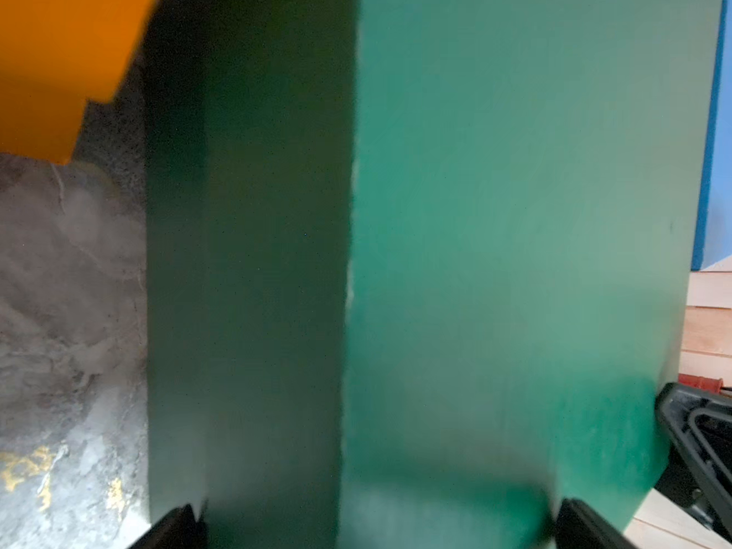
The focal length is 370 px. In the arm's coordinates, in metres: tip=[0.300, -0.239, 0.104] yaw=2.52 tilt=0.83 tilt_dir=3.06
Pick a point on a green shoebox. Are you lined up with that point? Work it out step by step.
Green shoebox: pixel (488, 198)
Where the gripper would land, going straight down: (378, 518)
Error right in the image ≈ -0.010 m (measured in the arm's xy plane; from this camera angle, the point appears right of the landing spot)
Error up in the image ≈ 0.069 m
Image right, in the arm's axes = (cos(yaw), sin(yaw)) = (cos(2.52), sin(2.52)) = (-0.813, 0.582)
Image up, in the arm's axes = (-sin(yaw), cos(yaw)) = (-0.582, -0.813)
Move = error right × image right + error up × image up = -0.010 × (-0.813, 0.582) + 0.069 × (-0.582, -0.813) = (-0.032, -0.062) m
Target = tip + move = (0.300, -0.239) + (-0.032, -0.062) = (0.268, -0.301) m
Distance to move = √((-0.032)² + (-0.062)²) = 0.070 m
Lined up (within 0.02 m)? 0.070 ≥ 0.02, so no
